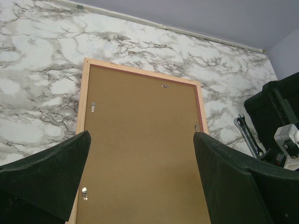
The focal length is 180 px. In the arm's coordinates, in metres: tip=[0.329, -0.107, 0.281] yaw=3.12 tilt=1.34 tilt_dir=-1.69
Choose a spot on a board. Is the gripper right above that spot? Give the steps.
Board: at (139, 102)
Spot straight below the gripper: (97, 175)
Error right in the picture ≈ 0.082 m
Error up in the picture ≈ 0.177 m
Picture right, in the arm's axes = (cos(yaw), sin(yaw)) = (cos(3.12), sin(3.12)) = (-1.000, 0.022)
Picture up, in the arm's axes = (-sin(yaw), cos(yaw)) = (-0.022, -1.000)
Move = error right · picture right + error up · picture up = 0.082 · (-1.000, 0.022) + 0.177 · (-0.022, -1.000) = (-0.086, -0.175) m
Goal = tip + move = (0.329, -0.107) + (-0.086, -0.175) = (0.243, -0.282) m
Length of the move = √((-0.086)² + (-0.175)²) = 0.195 m
Lined up (within 0.02 m)? 0.195 ≥ 0.02, so no
